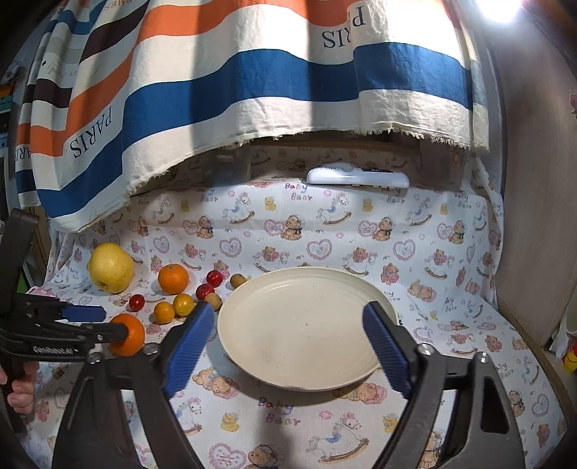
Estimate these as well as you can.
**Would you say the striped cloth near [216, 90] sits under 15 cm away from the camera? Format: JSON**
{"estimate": false}

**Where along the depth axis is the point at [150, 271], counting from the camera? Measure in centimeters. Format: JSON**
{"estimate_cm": 34.9}

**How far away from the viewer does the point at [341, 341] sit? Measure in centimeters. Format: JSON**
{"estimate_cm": 21.4}

